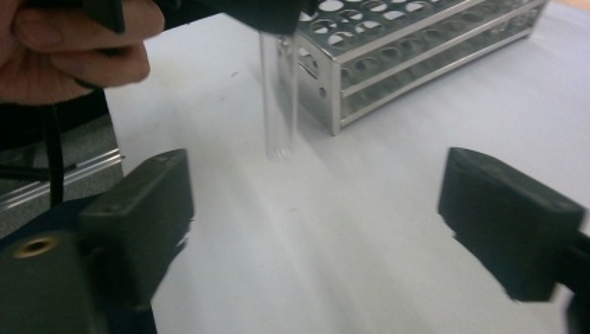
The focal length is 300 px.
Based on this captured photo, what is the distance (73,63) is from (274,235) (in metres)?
0.15

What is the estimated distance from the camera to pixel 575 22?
315 millimetres

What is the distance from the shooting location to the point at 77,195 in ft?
3.58

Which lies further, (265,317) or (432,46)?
(432,46)

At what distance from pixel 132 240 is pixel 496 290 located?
0.18 metres

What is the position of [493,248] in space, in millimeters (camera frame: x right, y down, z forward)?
(49, 20, 74)

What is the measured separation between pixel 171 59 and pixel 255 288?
293 mm

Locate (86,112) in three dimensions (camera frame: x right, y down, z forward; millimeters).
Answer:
(-826, -218, 1195)

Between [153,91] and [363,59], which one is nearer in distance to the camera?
[363,59]

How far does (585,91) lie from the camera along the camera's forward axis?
25.3 cm

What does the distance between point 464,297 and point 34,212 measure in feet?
4.68

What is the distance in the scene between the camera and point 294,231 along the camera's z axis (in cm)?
20.1

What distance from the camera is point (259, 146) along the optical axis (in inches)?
9.96

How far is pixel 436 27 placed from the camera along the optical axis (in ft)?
0.82

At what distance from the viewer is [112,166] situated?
1.16 meters

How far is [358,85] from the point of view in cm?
22.5

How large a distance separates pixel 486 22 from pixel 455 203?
25.0 centimetres

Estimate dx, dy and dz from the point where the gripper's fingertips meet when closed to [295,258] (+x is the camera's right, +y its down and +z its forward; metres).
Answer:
(-0.008, 0.051, 0.078)

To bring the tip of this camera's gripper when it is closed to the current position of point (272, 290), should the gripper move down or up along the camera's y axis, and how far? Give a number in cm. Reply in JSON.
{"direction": "down", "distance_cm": 6.7}

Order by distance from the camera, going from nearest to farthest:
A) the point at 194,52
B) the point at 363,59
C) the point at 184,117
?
the point at 363,59
the point at 184,117
the point at 194,52

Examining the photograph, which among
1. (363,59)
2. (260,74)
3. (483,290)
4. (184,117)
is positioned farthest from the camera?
(260,74)

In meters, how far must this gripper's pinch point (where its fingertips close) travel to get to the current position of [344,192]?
0.11

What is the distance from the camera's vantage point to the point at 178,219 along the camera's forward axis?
87 mm

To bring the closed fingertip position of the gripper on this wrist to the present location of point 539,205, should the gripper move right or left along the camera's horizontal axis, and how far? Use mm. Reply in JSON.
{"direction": "right", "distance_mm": 42}

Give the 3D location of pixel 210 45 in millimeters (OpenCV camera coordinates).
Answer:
(-102, -148, 367)

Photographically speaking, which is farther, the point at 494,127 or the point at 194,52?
the point at 194,52
